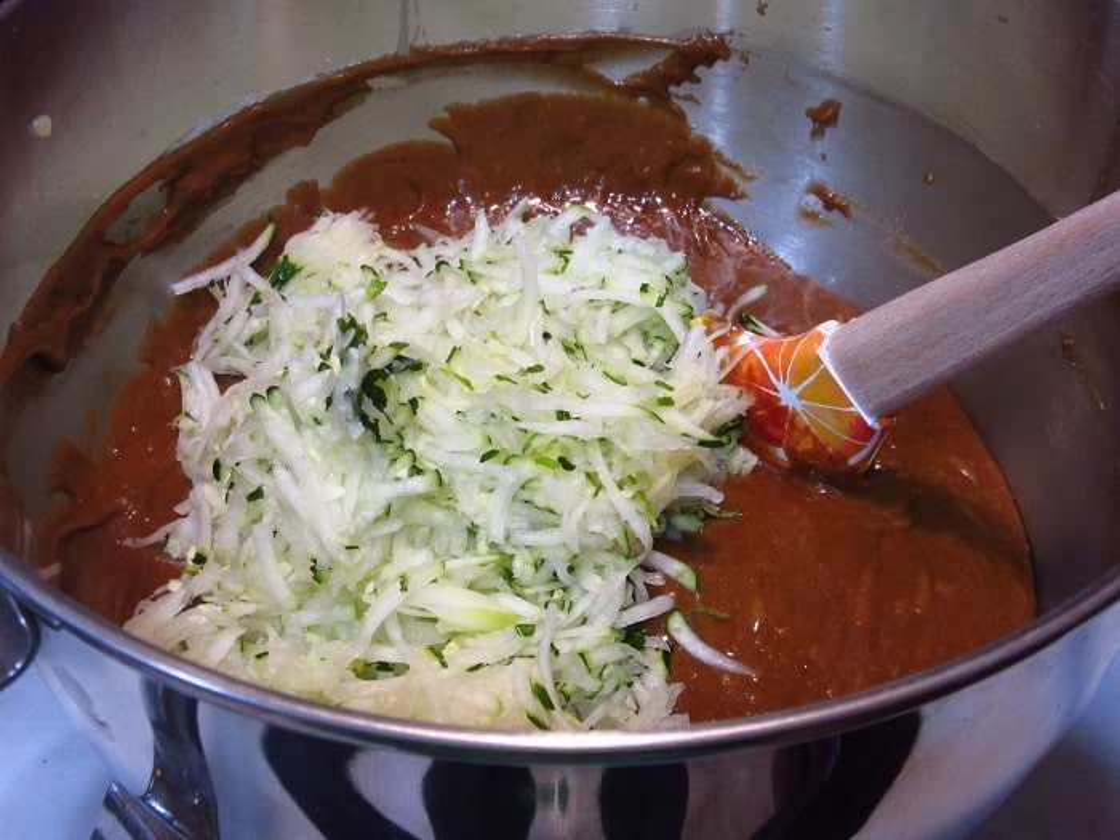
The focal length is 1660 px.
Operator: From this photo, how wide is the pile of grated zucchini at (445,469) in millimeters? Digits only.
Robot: 135
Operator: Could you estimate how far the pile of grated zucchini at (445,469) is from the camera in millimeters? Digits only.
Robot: 341
